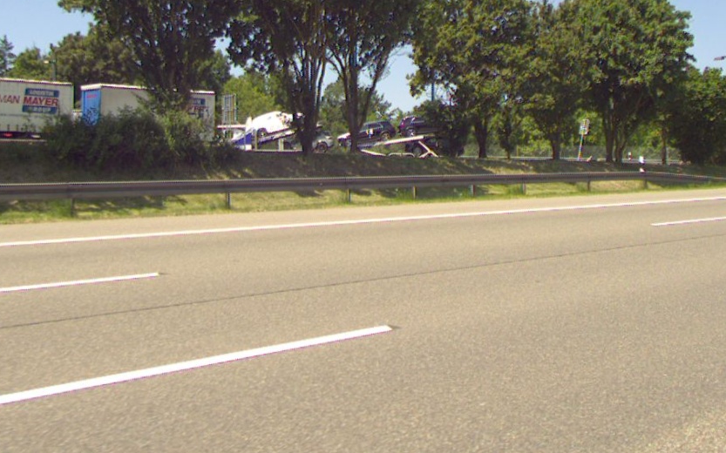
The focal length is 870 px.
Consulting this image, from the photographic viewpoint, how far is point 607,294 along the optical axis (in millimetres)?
9304

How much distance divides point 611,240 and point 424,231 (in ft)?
10.3

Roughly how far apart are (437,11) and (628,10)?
539 inches

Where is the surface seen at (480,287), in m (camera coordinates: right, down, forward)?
(1.23, 0.61, 9.46)

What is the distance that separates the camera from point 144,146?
87.3 feet

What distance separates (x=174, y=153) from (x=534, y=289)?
20.1 metres

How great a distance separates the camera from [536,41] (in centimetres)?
4178

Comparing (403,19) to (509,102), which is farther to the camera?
(509,102)

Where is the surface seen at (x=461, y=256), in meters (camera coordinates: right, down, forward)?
(1.32, 0.38, 12.08)

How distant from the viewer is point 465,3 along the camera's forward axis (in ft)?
141

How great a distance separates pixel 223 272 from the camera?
33.5ft

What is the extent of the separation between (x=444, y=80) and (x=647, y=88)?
1100 cm

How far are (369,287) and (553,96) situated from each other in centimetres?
3273

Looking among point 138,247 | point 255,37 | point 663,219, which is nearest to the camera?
point 138,247

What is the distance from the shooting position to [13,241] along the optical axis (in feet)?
41.9

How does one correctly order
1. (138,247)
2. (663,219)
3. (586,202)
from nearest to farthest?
(138,247)
(663,219)
(586,202)

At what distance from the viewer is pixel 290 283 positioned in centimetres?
939

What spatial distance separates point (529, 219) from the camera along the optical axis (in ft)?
62.1

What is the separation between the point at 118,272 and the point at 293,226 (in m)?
6.37

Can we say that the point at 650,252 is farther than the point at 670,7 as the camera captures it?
No

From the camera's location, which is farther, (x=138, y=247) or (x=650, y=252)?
(x=650, y=252)

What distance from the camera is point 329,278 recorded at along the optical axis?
985 cm

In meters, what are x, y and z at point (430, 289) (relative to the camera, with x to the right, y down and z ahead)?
(0.69, 0.63, 9.29)
